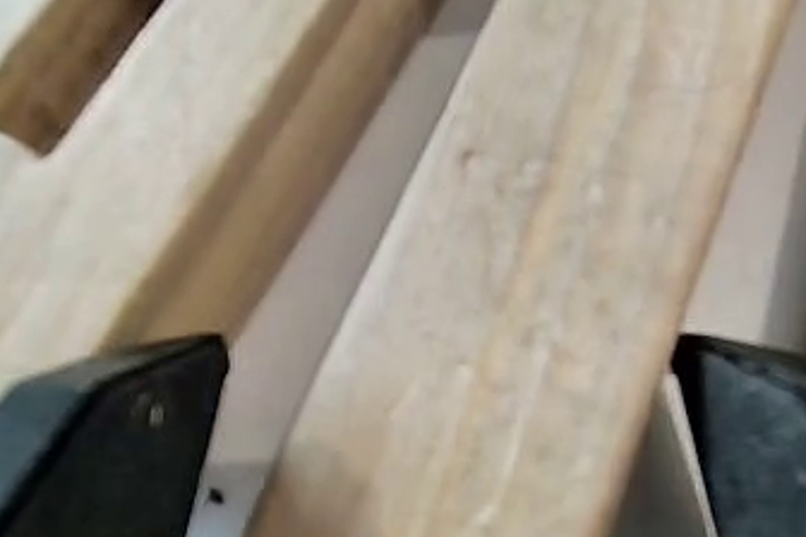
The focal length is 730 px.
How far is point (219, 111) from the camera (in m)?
0.10
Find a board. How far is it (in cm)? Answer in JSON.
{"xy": [456, 454], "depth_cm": 8.4}
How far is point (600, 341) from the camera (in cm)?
8.8
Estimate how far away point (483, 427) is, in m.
0.09
